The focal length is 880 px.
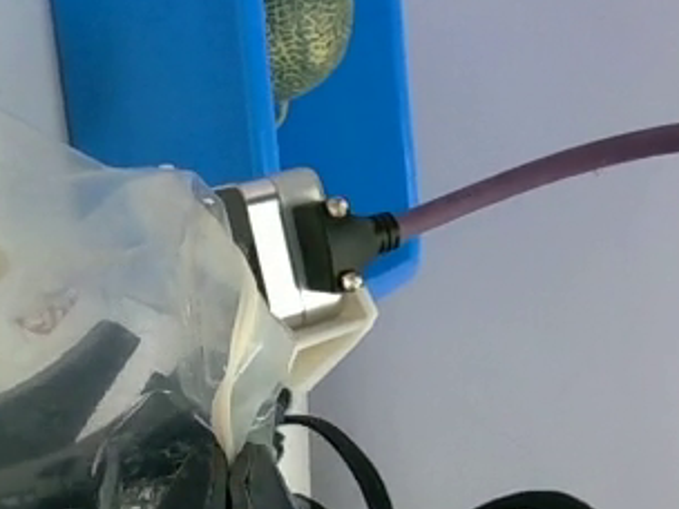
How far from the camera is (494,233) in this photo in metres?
0.803

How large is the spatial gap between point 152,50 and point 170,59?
1.2 cm

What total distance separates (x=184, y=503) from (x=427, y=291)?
0.712 metres

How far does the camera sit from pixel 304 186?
22.6 centimetres

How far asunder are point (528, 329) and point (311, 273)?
0.593 metres

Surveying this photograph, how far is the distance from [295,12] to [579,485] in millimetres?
481

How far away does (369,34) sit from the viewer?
0.675 meters

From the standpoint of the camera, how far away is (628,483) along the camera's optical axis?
75.6cm

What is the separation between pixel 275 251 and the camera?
0.223 metres

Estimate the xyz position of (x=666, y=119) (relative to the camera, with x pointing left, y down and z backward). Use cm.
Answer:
(-26.5, -10.8, -77.3)

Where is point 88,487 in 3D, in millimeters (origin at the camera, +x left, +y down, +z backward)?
(45, 42, -150)

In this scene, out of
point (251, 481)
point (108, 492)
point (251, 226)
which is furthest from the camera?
point (251, 226)

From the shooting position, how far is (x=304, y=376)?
22.6 centimetres

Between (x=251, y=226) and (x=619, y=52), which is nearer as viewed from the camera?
(x=251, y=226)

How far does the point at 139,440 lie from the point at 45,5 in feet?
1.207

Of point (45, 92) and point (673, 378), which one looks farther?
point (673, 378)

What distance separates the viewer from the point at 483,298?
2.627 feet

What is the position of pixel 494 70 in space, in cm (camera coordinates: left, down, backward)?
(-13.3, -16.0, -81.6)

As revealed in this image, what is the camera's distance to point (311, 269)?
0.735 feet

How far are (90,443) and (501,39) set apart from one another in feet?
2.379

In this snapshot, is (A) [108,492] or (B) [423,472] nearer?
(A) [108,492]

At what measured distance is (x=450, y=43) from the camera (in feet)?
2.720

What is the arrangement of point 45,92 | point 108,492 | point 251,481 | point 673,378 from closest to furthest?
1. point 251,481
2. point 108,492
3. point 45,92
4. point 673,378
